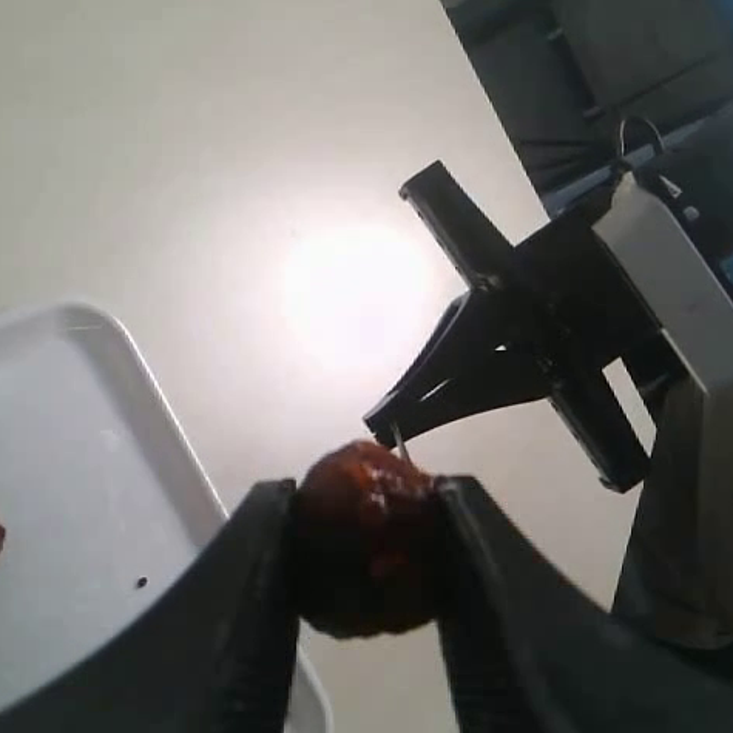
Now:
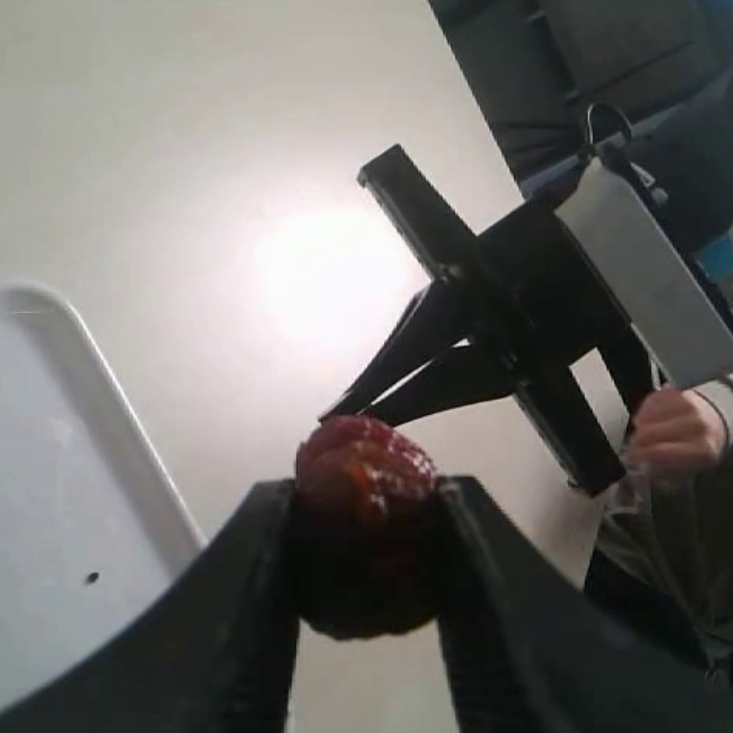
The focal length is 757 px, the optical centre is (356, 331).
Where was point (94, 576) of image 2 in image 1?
[143, 581]
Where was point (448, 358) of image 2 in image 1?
[486, 362]
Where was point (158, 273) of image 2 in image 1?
[198, 291]
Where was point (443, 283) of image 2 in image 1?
[482, 291]
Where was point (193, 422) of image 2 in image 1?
[233, 433]
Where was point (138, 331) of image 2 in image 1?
[180, 345]
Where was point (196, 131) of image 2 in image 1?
[233, 154]
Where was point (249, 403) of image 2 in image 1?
[285, 416]
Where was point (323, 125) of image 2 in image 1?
[352, 146]
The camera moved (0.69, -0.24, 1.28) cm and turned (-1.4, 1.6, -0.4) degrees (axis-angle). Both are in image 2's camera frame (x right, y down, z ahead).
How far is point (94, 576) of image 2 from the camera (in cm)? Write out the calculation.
Same point in image 1: (143, 581)
Lens distortion: small
With the camera's turn undone = (143, 581) rotated by (1.4, -1.6, 0.4) degrees = (120, 561)
Disparity in x = 120 - 94 = 26 px
Pixels from centre = 120 - 356 = -236 px
Depth = (focal length · move right - pixels from centre · move ahead) / disparity = (757 · 0.69 - (-236) · 1.28) / 26 = (522.33 - (-302.08)) / 26 = 824.41 / 26 = 31.7 cm
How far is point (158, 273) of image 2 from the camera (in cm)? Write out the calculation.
Same point in image 1: (198, 291)
Lens distortion: small
With the camera's turn undone = (198, 291) rotated by (1.4, -1.6, 0.4) degrees = (176, 271)
Disparity in x = 176 - 158 = 18 px
Pixels from centre = 176 - 356 = -180 px
Depth = (focal length · move right - pixels from centre · move ahead) / disparity = (757 · 0.69 - (-180) · 1.28) / 18 = (522.33 - (-230.4)) / 18 = 752.73 / 18 = 41.8 cm
